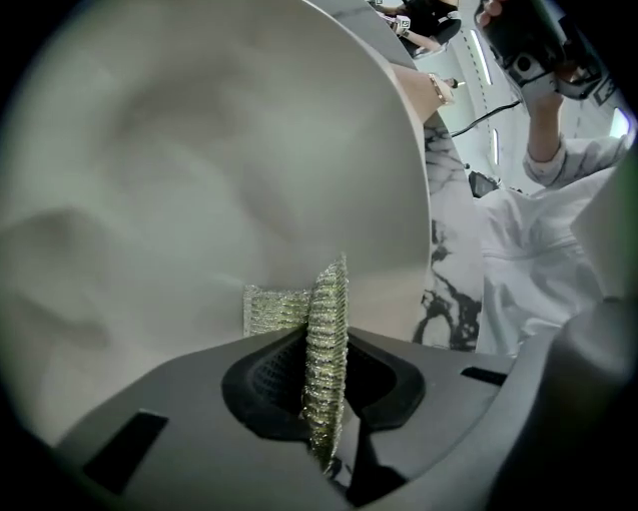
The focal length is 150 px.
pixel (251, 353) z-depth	6.5 centimeters
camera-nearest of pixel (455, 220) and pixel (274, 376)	Pixel (274, 376)
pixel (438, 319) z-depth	8.2 centimeters
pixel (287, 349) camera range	7.7 centimeters
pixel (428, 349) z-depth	5.9 centimeters
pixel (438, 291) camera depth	8.8 centimeters
